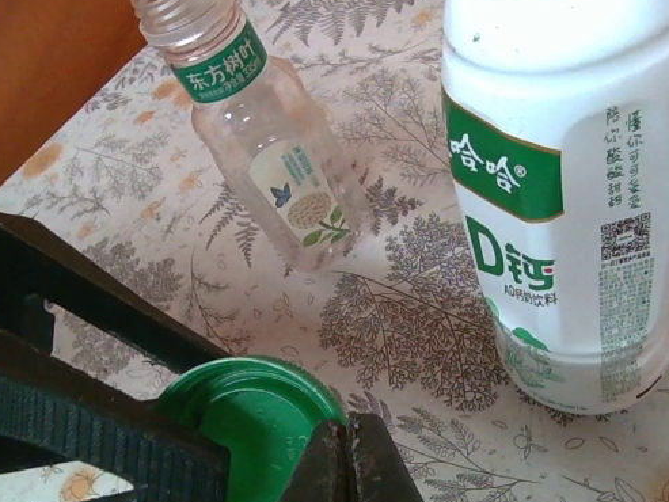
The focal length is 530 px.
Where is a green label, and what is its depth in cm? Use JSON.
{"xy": [221, 75], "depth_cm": 21.7}
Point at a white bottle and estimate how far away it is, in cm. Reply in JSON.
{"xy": [574, 34], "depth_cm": 9.0}
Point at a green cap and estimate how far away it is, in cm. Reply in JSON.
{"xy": [258, 404], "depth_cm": 10.5}
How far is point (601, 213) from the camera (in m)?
0.117
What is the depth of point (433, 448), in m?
0.225
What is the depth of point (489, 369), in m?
0.235
